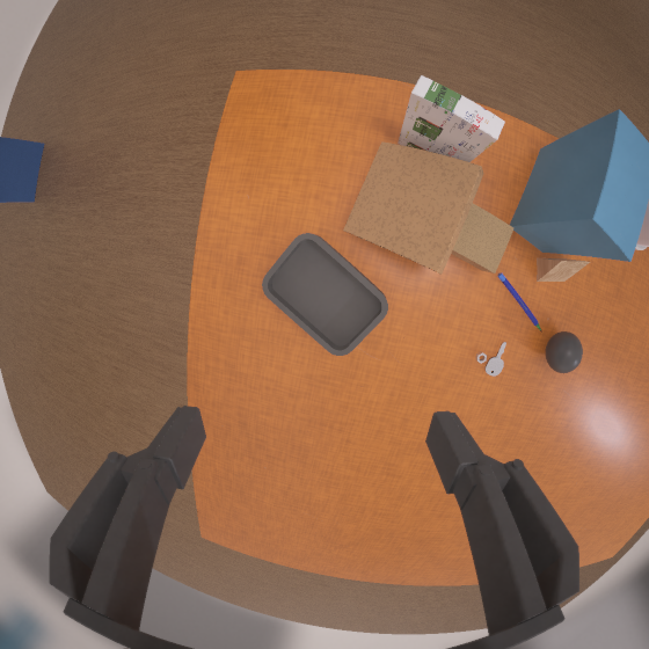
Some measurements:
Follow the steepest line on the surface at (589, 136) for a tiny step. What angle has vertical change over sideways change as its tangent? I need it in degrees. approximately 90°
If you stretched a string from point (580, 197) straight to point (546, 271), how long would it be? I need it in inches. approximately 5.3 inches
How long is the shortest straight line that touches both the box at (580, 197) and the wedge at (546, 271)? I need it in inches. approximately 0.3 inches
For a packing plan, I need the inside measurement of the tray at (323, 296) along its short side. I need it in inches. approximately 3.1 inches
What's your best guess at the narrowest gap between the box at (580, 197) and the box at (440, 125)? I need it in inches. approximately 3.5 inches
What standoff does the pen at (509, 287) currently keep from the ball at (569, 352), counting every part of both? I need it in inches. approximately 0.6 inches
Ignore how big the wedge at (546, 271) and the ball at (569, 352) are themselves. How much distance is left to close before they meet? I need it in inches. approximately 2.6 inches
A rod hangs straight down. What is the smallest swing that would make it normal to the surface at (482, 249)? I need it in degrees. approximately 0°
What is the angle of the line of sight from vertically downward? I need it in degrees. approximately 17°
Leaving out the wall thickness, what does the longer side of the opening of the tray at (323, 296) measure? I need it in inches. approximately 4.8 inches
